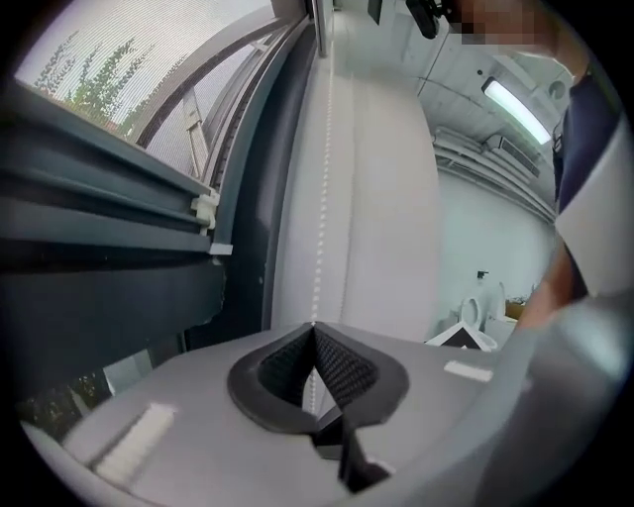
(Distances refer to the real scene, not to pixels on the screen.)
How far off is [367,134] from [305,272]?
233 millimetres

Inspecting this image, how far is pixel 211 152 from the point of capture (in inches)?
5.07

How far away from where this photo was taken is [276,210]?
0.572 feet

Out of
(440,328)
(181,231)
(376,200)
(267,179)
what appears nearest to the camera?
(181,231)

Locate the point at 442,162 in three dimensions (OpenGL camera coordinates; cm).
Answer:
(195.2, 136.6, -166.6)

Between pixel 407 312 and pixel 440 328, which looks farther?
pixel 440 328

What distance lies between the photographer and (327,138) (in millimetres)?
197

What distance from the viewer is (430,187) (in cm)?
18.3

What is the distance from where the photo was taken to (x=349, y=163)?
19.4 centimetres

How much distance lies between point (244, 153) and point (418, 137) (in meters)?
0.270

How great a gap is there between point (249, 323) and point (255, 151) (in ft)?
0.702

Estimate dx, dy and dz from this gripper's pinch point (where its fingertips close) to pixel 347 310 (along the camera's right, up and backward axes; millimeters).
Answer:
(36, -25, -79)

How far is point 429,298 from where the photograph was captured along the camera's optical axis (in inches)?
7.12

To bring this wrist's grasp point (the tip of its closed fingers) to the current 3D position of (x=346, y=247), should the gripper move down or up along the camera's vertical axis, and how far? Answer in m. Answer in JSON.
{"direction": "up", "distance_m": 0.060}

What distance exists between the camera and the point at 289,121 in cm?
16.8

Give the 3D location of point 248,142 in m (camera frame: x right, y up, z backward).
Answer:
(-0.077, 0.128, -0.142)

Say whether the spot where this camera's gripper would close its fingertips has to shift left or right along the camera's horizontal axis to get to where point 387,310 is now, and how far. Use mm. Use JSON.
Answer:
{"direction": "right", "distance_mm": 92}

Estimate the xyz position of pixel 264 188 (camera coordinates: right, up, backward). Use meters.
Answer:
(-0.059, 0.074, -0.162)

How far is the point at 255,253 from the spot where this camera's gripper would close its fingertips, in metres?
0.103

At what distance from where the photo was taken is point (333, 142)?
19.6cm

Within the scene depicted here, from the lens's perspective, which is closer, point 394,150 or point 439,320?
point 394,150

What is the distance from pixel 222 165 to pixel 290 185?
9.3 cm

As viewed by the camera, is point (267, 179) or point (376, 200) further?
point (376, 200)

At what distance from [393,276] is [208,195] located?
0.752 ft

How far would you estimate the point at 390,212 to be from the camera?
187 mm

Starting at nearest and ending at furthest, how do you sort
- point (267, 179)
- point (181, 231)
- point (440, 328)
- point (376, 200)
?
point (181, 231) → point (267, 179) → point (376, 200) → point (440, 328)

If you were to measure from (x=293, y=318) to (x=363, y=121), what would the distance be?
0.325 meters
